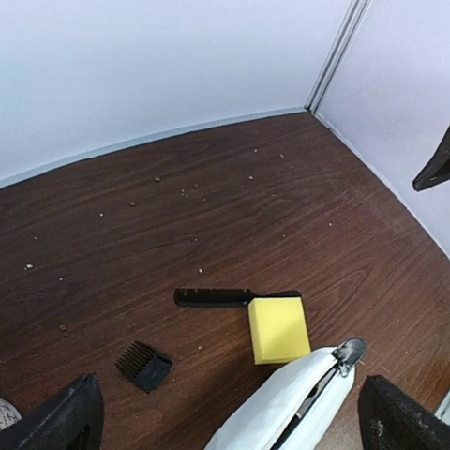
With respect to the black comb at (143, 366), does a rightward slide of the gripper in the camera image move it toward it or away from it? Away from it
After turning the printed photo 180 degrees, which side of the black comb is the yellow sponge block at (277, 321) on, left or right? Left
